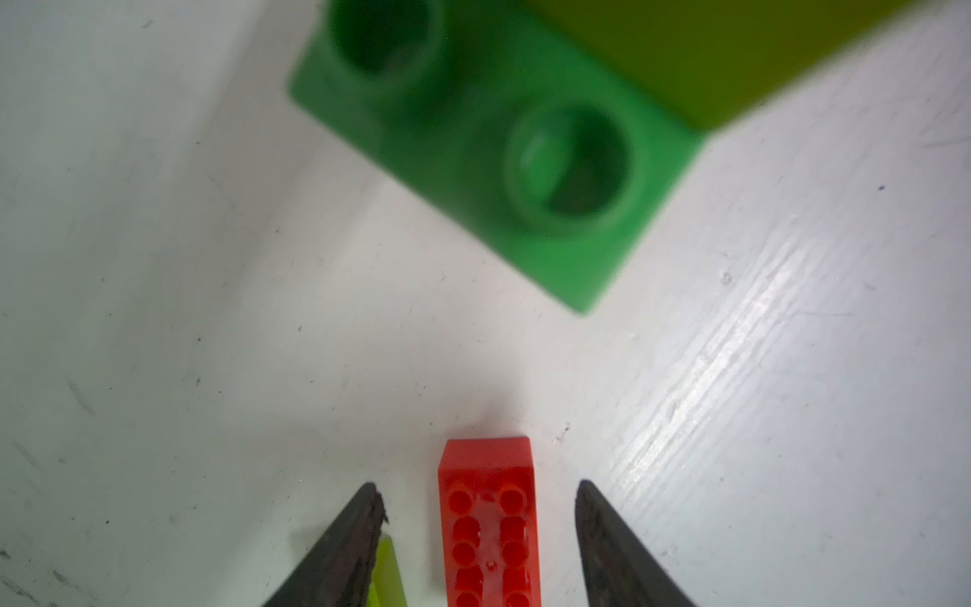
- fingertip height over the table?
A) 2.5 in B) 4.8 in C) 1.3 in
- C)
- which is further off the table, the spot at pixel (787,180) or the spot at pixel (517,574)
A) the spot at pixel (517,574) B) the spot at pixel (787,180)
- A)
